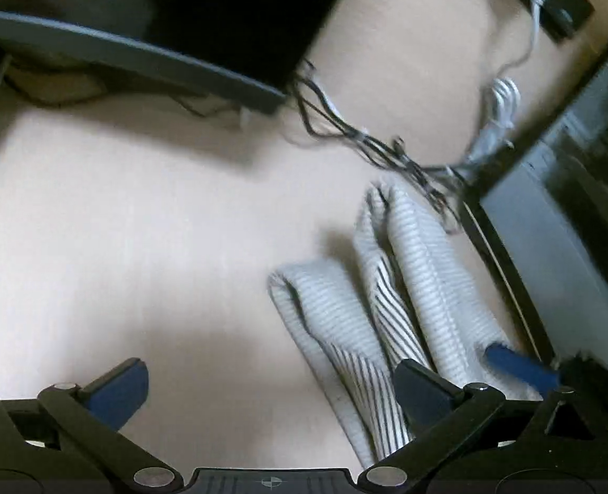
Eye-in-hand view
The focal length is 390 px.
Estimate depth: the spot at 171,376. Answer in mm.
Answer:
195 mm.
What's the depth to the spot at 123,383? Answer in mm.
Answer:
101 mm.
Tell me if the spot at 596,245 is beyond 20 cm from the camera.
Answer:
Yep.
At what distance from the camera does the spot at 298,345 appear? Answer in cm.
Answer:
25.2 cm.
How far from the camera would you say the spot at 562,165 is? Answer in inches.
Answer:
16.6 in.
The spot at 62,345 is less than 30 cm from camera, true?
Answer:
Yep.
